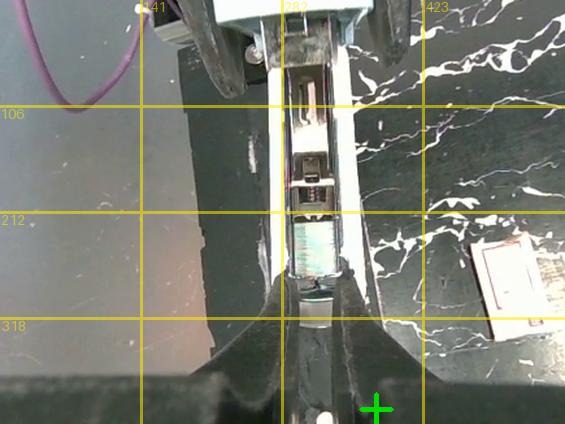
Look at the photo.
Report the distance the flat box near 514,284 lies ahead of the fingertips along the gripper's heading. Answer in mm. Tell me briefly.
About 107 millimeters along the axis.
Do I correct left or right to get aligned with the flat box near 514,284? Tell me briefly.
Right, as far as I can tell.
